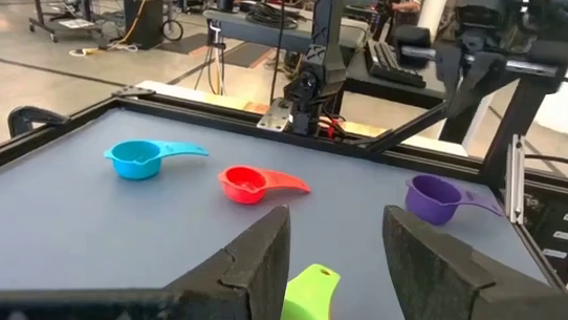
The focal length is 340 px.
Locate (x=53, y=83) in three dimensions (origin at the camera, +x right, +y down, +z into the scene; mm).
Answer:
(-1830, -611, 2814)

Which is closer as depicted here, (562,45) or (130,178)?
(562,45)

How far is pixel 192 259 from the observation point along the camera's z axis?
36.3cm

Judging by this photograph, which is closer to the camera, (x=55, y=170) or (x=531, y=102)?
(x=55, y=170)

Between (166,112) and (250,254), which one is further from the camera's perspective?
(166,112)

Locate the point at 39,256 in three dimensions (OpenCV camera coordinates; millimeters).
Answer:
(-237, 94, 344)

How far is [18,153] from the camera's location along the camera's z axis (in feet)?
1.589

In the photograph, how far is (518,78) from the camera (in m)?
0.361

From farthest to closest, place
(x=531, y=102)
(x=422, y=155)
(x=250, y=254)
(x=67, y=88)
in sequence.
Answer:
(x=67, y=88) → (x=422, y=155) → (x=531, y=102) → (x=250, y=254)

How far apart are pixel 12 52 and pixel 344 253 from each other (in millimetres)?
4051

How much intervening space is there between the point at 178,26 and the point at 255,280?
499.9 centimetres

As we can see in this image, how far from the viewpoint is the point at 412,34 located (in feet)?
1.316

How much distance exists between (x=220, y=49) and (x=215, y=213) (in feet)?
2.590

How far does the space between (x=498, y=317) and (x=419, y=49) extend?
1.370 feet

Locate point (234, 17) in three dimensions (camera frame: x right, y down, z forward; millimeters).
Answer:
(-138, -400, 960)

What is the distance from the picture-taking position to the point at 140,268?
0.346 meters

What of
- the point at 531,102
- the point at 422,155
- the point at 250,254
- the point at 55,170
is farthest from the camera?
the point at 422,155

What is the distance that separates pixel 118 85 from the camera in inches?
116.04

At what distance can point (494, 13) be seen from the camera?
0.325m

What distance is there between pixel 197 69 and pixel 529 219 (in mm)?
3473

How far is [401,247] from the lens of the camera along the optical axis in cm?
8.6

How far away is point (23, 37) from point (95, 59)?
1000mm

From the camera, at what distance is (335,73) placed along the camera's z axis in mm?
570
